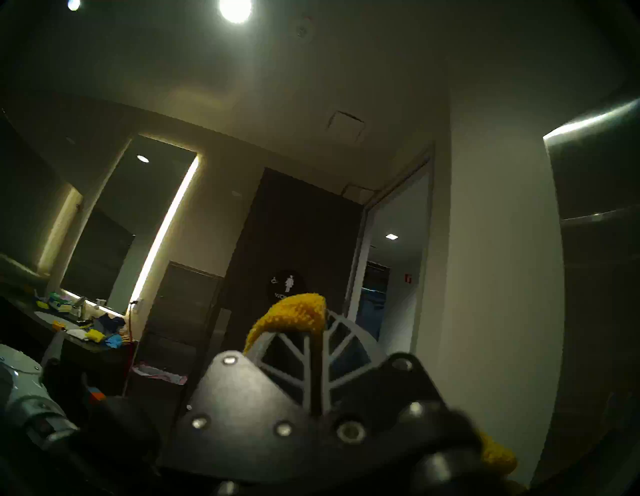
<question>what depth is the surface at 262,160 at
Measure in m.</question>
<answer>About 2.13 metres</answer>
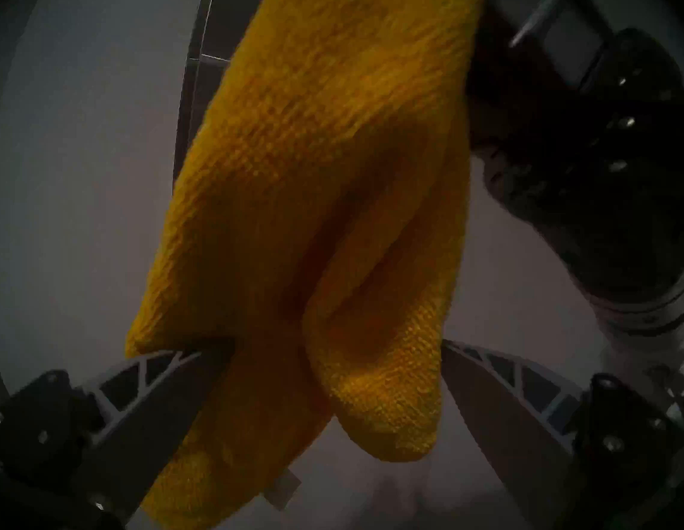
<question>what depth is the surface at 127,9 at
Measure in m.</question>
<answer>About 0.30 metres</answer>
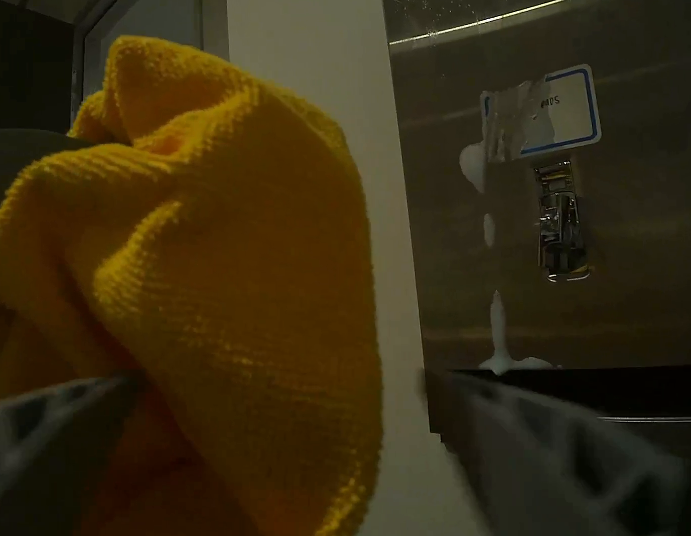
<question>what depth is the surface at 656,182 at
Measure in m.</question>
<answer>About 0.32 metres</answer>
